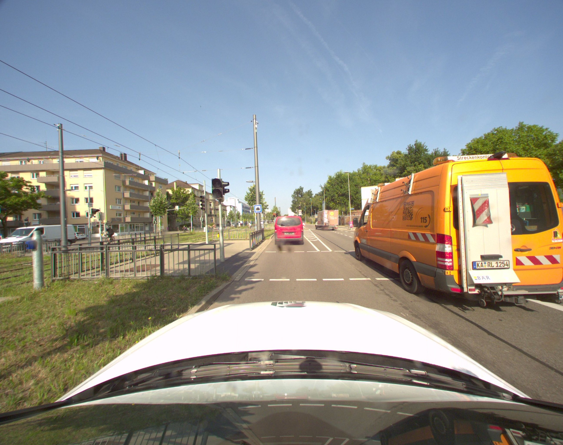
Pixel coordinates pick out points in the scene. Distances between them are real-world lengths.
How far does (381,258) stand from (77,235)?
30056mm

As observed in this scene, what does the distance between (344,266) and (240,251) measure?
573cm

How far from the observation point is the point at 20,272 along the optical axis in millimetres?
7750

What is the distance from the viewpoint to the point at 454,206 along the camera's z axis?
334 centimetres

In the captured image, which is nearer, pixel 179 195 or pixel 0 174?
pixel 0 174

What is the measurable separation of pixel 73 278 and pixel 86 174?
52.3m

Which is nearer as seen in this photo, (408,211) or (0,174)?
(408,211)

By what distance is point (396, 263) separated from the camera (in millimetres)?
4995

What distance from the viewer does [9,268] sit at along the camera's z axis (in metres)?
8.69

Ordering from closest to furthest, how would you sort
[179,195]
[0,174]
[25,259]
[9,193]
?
[25,259], [0,174], [9,193], [179,195]

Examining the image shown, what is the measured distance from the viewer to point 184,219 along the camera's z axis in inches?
2588

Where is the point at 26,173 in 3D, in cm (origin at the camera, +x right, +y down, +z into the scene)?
(-5280, -953, 4291)

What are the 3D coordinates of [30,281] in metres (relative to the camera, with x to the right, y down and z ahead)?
(-7.03, 1.63, 5.81)

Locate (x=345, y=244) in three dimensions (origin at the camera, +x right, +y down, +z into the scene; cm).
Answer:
(372, 142, 1309)

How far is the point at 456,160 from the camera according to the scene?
3429 mm

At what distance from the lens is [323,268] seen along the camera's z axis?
22.2 ft

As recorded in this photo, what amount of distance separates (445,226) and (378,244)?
2707mm

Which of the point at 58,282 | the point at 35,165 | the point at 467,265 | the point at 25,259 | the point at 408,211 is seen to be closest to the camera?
the point at 467,265

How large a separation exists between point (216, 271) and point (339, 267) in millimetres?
3923

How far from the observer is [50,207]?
137 feet

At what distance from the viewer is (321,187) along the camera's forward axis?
224 ft

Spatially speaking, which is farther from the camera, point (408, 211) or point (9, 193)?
point (9, 193)

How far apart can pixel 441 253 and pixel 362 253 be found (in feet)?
13.7
